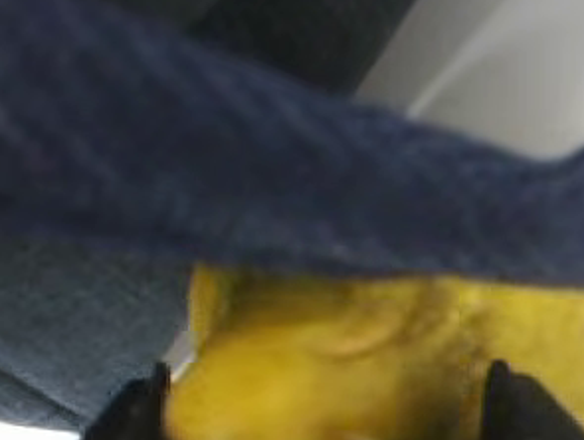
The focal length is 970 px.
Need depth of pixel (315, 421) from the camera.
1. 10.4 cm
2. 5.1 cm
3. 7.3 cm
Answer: 1.
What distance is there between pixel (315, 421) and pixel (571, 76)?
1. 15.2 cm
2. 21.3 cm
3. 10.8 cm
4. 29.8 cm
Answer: 3.
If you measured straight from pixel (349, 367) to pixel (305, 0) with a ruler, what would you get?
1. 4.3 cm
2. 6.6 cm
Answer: 2.
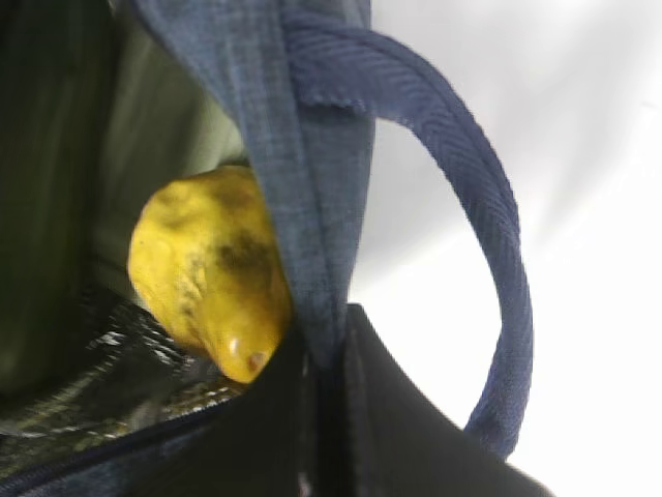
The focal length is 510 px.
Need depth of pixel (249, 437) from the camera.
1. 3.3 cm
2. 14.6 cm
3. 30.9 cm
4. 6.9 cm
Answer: 4.
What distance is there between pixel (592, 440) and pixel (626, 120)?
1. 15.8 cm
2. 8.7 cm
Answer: 1.
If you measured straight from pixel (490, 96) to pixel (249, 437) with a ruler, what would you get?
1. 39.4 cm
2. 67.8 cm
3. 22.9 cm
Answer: 3.
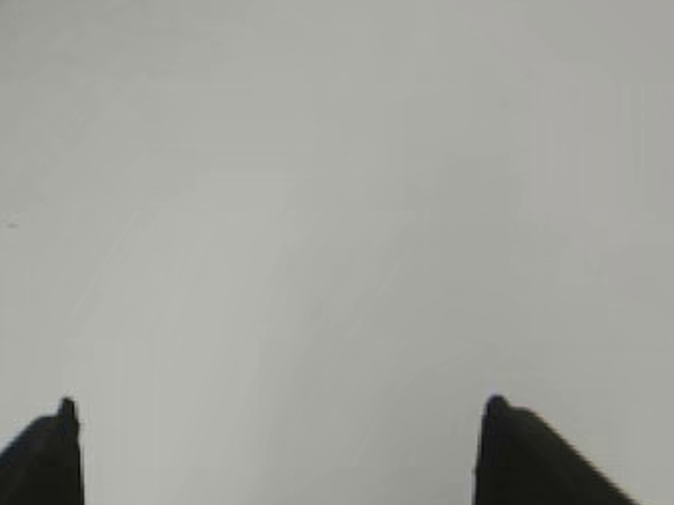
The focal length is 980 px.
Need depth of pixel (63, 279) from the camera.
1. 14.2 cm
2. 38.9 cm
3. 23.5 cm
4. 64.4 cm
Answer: 2.
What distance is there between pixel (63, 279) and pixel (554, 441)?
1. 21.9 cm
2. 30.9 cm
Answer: 2.
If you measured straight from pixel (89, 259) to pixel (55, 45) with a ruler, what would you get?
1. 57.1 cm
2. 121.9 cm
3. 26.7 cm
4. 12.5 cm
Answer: 4.
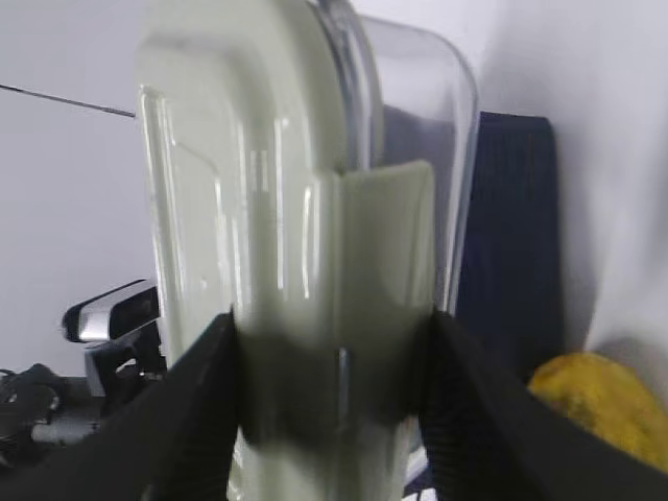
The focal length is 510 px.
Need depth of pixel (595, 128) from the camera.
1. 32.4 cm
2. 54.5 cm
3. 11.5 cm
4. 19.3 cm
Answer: 1.
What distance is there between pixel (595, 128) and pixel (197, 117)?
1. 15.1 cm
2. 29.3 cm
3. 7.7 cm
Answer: 2.
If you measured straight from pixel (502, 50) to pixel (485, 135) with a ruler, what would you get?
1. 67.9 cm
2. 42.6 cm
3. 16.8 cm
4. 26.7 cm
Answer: 3.
